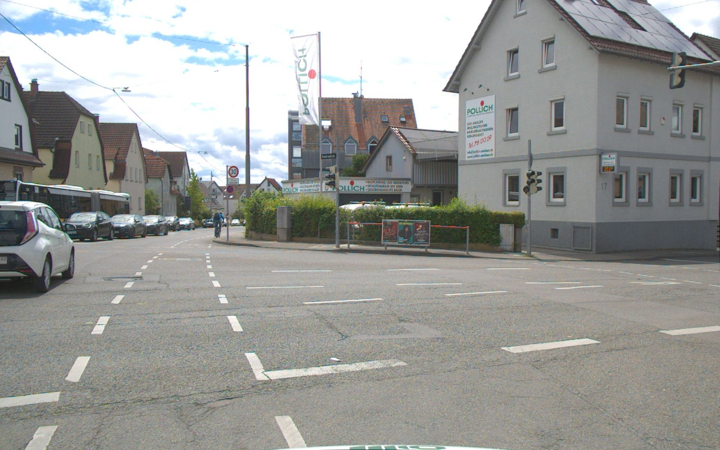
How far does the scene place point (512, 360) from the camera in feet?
22.0

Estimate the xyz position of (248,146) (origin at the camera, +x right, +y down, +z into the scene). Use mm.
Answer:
(-7139, -4351, 36893)

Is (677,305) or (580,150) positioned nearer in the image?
(677,305)

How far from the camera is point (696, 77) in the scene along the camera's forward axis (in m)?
29.2

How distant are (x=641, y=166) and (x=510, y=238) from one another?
7.65 meters

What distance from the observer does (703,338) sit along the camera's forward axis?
8.43m

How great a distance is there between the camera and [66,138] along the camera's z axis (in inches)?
1942

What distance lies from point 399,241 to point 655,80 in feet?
47.1

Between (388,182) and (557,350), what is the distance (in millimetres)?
29439

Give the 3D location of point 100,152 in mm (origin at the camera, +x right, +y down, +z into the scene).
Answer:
(-24772, -6118, 56480)

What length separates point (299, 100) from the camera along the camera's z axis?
34328mm

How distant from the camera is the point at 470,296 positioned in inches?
424

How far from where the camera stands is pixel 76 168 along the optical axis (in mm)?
50652

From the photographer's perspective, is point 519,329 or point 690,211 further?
point 690,211

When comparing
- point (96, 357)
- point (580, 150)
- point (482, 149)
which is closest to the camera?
point (96, 357)

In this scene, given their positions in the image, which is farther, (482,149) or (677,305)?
(482,149)

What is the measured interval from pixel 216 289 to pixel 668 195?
24541mm

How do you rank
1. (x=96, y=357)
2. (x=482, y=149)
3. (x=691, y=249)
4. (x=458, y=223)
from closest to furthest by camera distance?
(x=96, y=357), (x=458, y=223), (x=691, y=249), (x=482, y=149)

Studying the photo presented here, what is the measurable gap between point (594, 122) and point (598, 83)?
5.14ft

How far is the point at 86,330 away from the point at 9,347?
0.93m

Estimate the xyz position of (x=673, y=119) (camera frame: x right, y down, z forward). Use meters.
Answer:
(14.40, -4.54, 28.34)

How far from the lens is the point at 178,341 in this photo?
667 cm

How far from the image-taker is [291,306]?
9.11m
